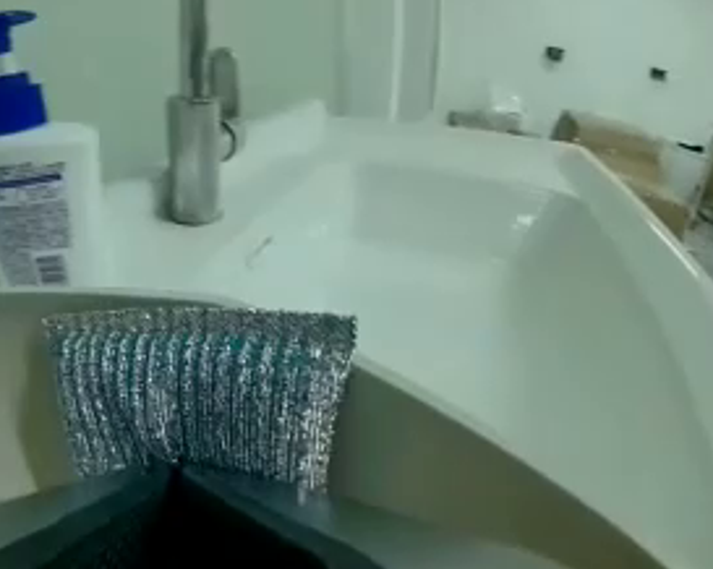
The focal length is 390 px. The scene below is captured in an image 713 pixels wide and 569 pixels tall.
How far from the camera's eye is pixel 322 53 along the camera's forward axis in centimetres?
116.5

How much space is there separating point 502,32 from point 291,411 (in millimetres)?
4542

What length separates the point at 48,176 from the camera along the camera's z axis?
129mm

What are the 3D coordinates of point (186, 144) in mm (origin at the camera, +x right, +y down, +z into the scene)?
(-127, -114, 283)

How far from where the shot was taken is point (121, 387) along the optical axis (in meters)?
0.100

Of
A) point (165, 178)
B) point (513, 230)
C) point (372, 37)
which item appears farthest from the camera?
point (372, 37)

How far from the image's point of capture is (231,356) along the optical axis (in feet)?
0.373

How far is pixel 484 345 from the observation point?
46.3 centimetres

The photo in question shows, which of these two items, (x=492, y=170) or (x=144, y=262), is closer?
(x=144, y=262)

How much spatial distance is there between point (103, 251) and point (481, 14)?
4480mm

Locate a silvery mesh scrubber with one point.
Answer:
(197,384)

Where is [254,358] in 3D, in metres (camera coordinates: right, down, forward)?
(-0.029, 0.023, 0.116)

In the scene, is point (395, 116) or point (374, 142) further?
point (395, 116)

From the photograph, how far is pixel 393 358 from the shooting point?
420mm

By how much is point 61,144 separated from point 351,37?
1528 mm

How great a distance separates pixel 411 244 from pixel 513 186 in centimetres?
15.5

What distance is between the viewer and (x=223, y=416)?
111mm

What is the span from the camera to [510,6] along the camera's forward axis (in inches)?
139.11
